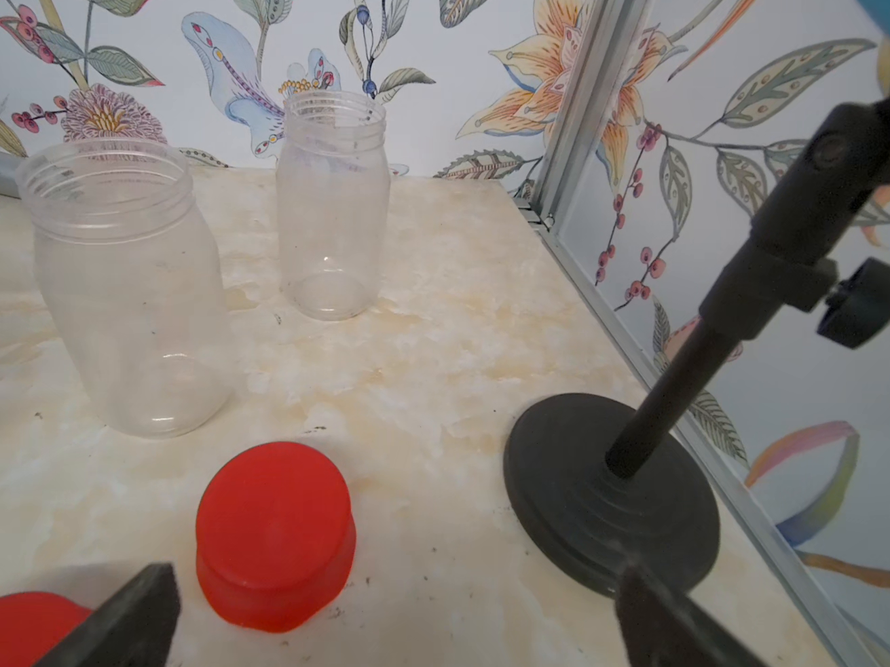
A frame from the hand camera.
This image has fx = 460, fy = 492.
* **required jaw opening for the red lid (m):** 0.065
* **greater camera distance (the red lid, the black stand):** black stand
